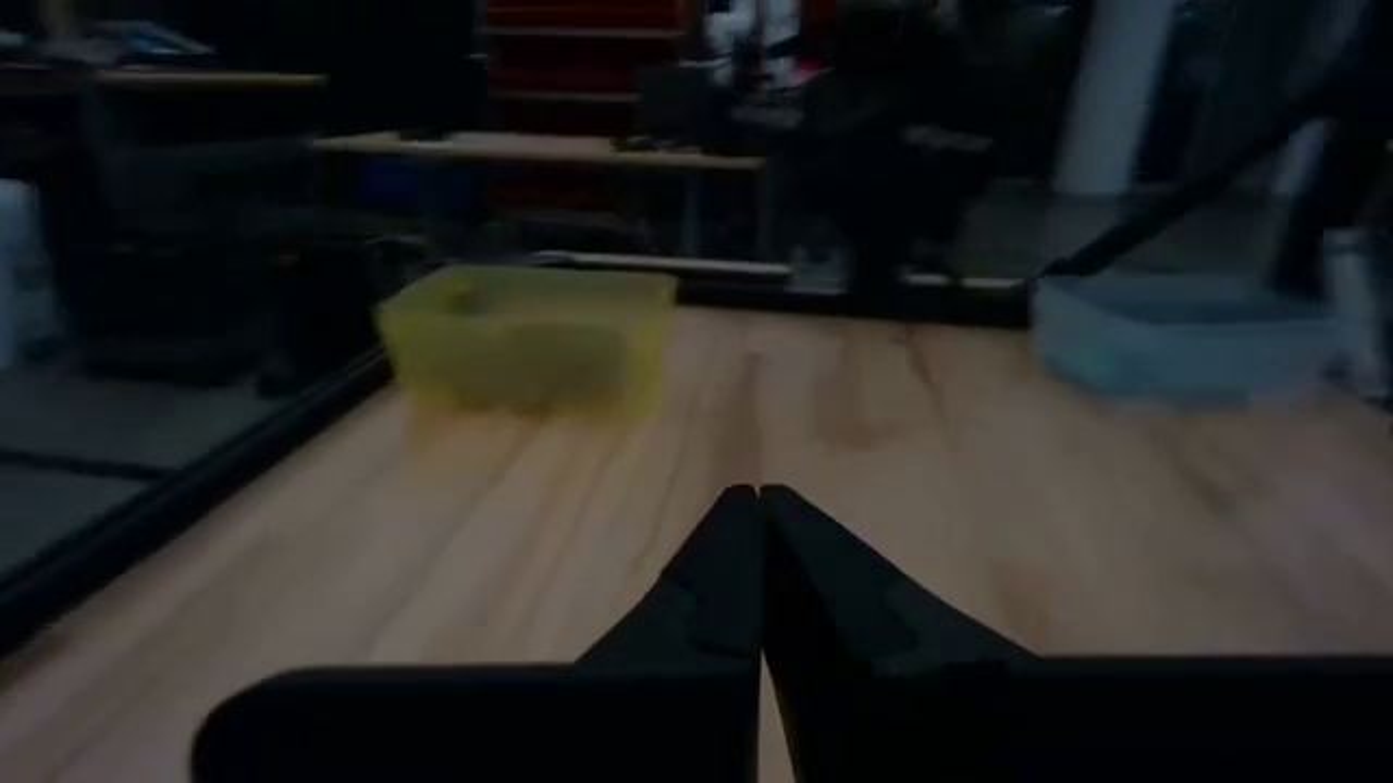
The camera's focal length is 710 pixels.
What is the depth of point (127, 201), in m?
2.70
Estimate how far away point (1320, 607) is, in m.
0.32
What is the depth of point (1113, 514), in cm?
38.0
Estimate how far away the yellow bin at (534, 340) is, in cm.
44.9
